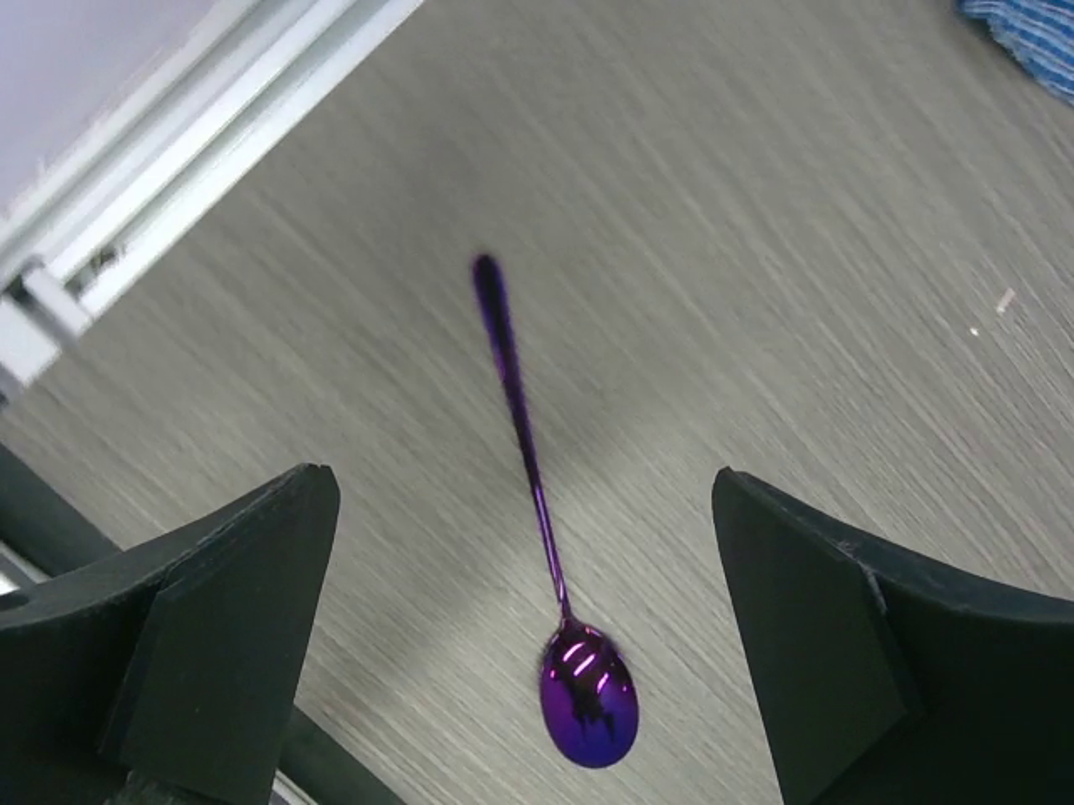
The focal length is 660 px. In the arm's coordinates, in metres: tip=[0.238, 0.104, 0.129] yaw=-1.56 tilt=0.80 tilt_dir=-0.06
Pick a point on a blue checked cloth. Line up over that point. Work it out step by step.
Blue checked cloth: at (1034, 29)
Where the gripper would land: (504, 427)
Offset right in the image ≈ 0.201 m
Offset up in the image ≈ 0.154 m
Image right, in the arm's axes = (cos(yaw), sin(yaw)) = (cos(-1.56), sin(-1.56)) = (0.011, -1.000)
Image up, in the arm's axes = (-sin(yaw), cos(yaw)) = (1.000, 0.011)
Move = offset right × image right + offset up × image up = 0.201 × (0.011, -1.000) + 0.154 × (1.000, 0.011) = (0.156, -0.199) m
New position = tip + move = (0.238, 0.104) + (0.156, -0.199) = (0.394, -0.095) m
Distance to move = √(0.156² + (-0.199)²) = 0.253 m
Lined up to begin with (within 0.02 m)? 0.253 ≥ 0.02, so no
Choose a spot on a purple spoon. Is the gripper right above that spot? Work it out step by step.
Purple spoon: at (588, 686)
Where the gripper would land: (504, 427)
Offset right in the image ≈ 0.032 m
Offset up in the image ≈ -0.099 m
Image right, in the arm's axes = (cos(yaw), sin(yaw)) = (cos(-1.56), sin(-1.56)) = (0.011, -1.000)
Image up, in the arm's axes = (-sin(yaw), cos(yaw)) = (1.000, 0.011)
Move = offset right × image right + offset up × image up = 0.032 × (0.011, -1.000) + (-0.099) × (1.000, 0.011) = (-0.099, -0.033) m
New position = tip + move = (0.238, 0.104) + (-0.099, -0.033) = (0.139, 0.071) m
Distance to move = √((-0.099)² + (-0.033)²) = 0.104 m
Lined up (within 0.02 m)? 0.104 ≥ 0.02, so no
